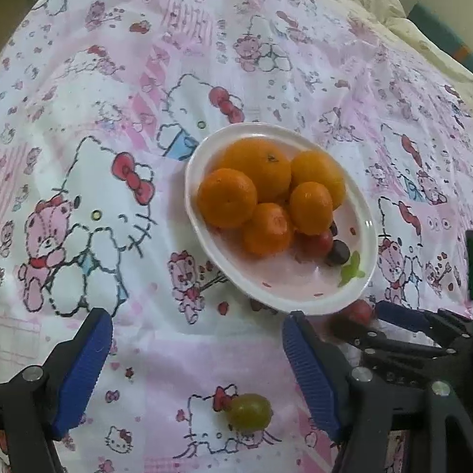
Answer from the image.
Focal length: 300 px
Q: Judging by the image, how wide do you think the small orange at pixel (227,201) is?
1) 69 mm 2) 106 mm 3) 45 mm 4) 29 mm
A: 3
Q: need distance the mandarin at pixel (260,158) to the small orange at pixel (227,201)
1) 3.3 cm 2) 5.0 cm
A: 2
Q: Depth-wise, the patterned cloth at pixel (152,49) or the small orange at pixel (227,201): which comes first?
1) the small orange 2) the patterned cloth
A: 1
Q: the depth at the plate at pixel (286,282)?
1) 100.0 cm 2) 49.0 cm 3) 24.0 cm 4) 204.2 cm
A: 3
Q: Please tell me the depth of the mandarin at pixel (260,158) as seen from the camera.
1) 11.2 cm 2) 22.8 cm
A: 2
